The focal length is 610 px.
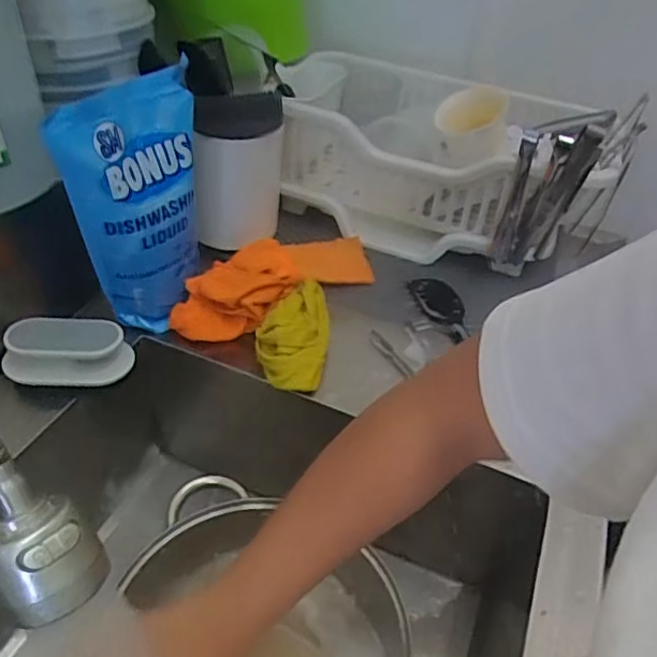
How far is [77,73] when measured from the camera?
527 millimetres

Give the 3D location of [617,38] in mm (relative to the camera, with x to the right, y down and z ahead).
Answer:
(499, -501, 1052)

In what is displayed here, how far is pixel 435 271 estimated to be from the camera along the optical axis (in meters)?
0.77

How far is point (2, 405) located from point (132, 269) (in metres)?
0.17

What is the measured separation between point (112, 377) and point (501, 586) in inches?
18.24

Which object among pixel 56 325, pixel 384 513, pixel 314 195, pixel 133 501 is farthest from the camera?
pixel 314 195

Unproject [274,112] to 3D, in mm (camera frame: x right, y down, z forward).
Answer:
(-55, -220, 620)

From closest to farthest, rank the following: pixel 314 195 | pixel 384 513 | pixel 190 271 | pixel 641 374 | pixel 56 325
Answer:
pixel 641 374, pixel 384 513, pixel 56 325, pixel 190 271, pixel 314 195

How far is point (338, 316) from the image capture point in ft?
2.25

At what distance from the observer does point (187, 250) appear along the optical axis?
612mm

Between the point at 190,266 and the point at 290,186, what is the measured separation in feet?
0.71

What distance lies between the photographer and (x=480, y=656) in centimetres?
64.1

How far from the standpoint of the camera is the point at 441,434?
355 mm

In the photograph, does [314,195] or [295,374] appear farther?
[314,195]

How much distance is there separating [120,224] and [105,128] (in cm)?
8.8

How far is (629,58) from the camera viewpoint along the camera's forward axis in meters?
1.09

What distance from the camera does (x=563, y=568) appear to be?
0.48m

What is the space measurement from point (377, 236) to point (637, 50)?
0.68 m

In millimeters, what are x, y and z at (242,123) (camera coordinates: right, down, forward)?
(-87, -206, 615)

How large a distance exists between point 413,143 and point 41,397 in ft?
1.73

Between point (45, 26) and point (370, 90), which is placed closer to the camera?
point (45, 26)

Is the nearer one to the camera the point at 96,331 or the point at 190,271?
the point at 96,331

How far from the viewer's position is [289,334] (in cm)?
59.8
